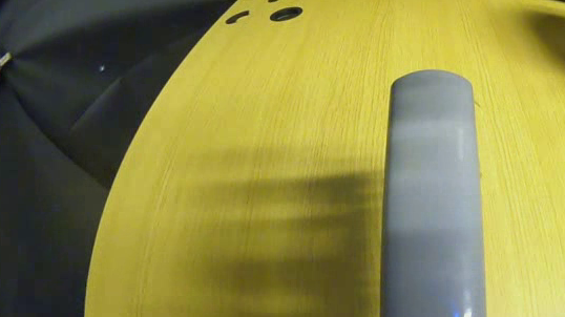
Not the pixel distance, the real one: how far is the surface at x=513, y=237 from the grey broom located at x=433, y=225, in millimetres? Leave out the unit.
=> 154
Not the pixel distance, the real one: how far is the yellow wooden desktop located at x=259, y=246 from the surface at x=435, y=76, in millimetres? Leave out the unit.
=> 184
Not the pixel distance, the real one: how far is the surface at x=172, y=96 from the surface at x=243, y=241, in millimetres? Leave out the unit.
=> 253
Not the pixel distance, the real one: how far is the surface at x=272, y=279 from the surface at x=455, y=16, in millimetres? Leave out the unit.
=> 406
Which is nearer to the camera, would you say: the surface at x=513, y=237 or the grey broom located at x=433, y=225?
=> grey broom located at x=433, y=225
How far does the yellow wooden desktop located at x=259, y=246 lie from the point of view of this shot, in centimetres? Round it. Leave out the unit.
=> 25
